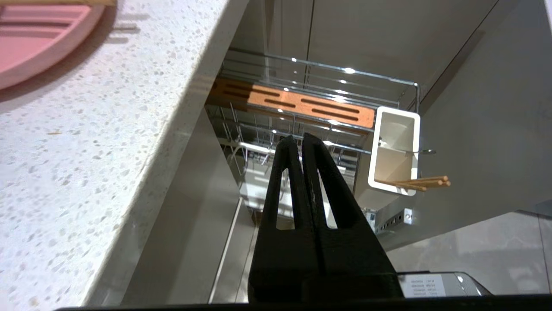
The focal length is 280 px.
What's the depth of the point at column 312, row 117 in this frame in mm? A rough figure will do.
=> 521mm
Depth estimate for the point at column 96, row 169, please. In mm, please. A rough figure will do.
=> 181mm
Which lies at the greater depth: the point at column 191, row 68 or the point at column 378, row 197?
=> the point at column 378, row 197
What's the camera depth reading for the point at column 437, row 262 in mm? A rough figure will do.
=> 939mm
